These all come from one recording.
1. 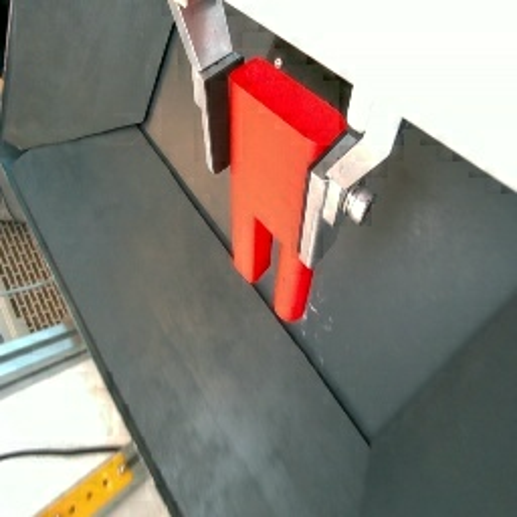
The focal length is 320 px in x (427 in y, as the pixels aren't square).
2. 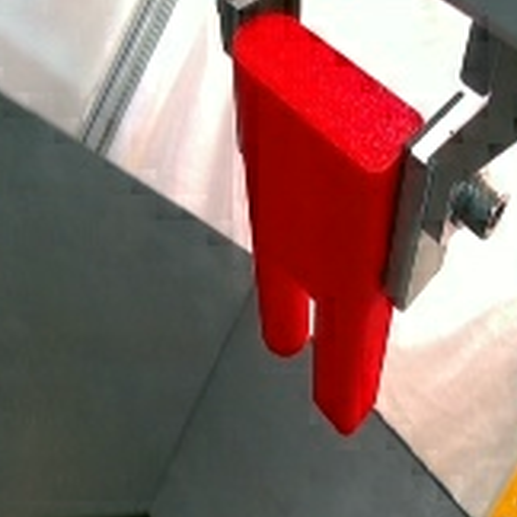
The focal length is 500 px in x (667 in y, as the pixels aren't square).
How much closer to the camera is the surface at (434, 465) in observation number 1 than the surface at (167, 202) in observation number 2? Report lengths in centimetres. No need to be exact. 17 centimetres
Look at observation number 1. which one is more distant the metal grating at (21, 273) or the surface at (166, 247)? the metal grating at (21, 273)
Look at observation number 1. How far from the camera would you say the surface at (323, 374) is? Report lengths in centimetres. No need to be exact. 40 centimetres
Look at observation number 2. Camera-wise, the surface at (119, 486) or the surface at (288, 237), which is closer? the surface at (288, 237)
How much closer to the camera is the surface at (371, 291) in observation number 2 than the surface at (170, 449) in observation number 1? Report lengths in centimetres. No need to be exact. 24 centimetres
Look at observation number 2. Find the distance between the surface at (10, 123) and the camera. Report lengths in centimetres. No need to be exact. 35 centimetres
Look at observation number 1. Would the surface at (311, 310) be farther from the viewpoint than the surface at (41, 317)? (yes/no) no
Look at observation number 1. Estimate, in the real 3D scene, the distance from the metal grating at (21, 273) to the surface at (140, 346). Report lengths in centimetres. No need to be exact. 94 centimetres
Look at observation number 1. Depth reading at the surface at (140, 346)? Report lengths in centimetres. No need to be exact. 42 centimetres
